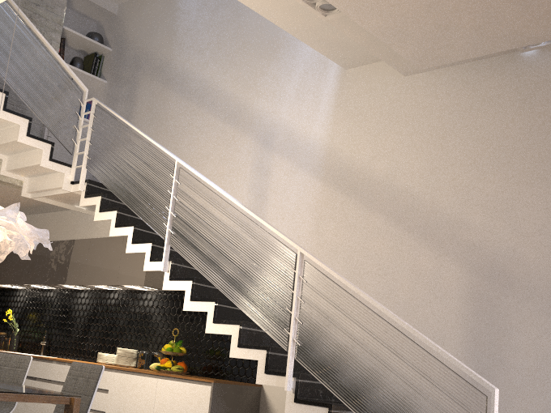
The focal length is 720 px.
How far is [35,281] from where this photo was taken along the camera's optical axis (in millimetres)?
8459

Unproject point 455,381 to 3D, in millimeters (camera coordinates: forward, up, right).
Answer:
(4186, -1013, 1038)

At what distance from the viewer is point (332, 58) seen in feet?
20.8

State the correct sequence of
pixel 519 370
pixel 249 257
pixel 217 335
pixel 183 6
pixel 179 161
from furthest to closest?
pixel 183 6 → pixel 217 335 → pixel 179 161 → pixel 249 257 → pixel 519 370

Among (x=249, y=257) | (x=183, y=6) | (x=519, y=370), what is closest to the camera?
(x=519, y=370)

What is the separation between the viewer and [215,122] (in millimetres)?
7544

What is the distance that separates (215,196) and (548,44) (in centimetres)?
273

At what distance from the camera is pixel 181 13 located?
8.40 meters

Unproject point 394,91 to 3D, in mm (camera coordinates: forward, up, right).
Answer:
(6153, 973, 997)

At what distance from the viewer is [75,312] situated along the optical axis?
8.35 metres

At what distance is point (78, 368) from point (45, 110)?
9.90 feet

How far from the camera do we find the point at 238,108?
7367 millimetres

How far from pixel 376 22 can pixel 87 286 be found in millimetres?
4512

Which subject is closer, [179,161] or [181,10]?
[179,161]

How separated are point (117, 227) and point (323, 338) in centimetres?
271

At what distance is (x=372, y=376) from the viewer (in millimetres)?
4539

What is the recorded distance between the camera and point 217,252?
570 centimetres

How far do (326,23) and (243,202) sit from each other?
6.64 feet

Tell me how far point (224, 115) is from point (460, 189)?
2.86 m

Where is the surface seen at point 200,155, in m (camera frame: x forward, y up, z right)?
(7.58, 0.54, -0.80)

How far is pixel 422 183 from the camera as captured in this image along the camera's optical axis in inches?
227

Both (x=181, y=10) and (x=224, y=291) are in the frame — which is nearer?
(x=224, y=291)
